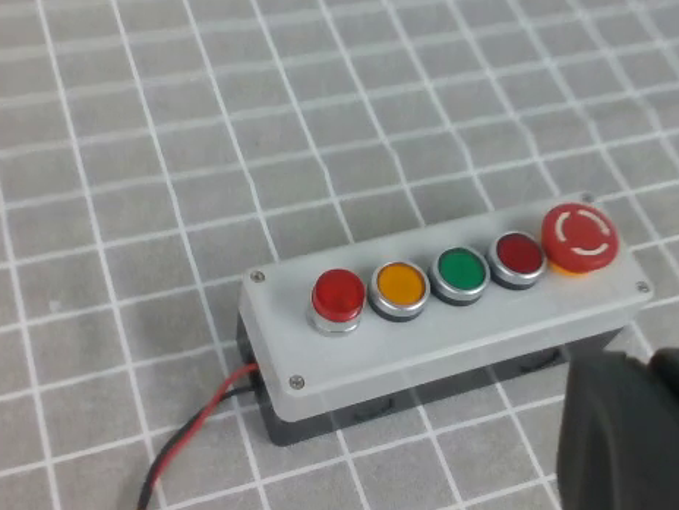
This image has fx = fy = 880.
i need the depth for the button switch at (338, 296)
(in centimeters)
41.6 cm

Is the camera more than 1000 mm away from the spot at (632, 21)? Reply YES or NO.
NO

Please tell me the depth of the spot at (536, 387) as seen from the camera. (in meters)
0.502 m

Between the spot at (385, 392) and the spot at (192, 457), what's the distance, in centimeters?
10.8 cm

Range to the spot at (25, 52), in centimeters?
59.8 cm

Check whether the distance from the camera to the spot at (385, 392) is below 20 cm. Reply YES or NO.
NO

